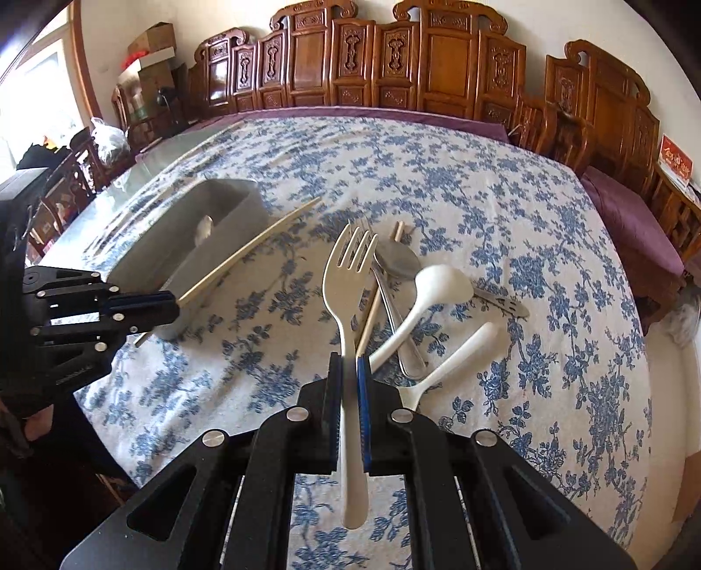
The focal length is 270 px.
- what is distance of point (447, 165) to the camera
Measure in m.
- 0.404 m
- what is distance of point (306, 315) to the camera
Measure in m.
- 0.238 m
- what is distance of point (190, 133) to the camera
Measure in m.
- 0.765 m
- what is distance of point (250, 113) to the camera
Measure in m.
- 1.229 m
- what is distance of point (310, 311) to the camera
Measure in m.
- 0.240 m
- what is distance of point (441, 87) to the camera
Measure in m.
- 0.890 m
